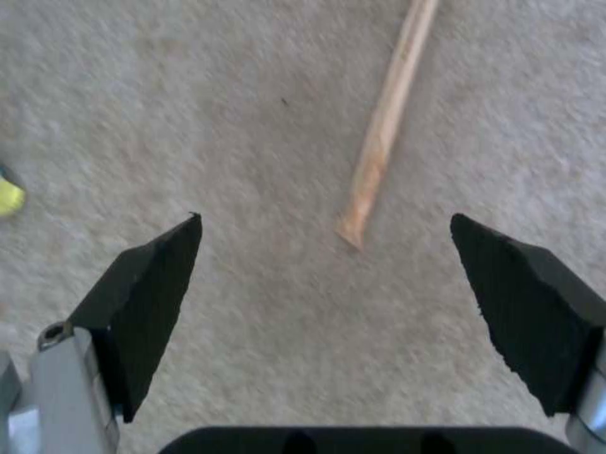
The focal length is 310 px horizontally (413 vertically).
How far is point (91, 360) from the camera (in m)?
0.067
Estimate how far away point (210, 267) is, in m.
0.240
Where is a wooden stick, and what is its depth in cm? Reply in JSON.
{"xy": [382, 133], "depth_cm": 22.3}
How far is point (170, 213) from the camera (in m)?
0.241
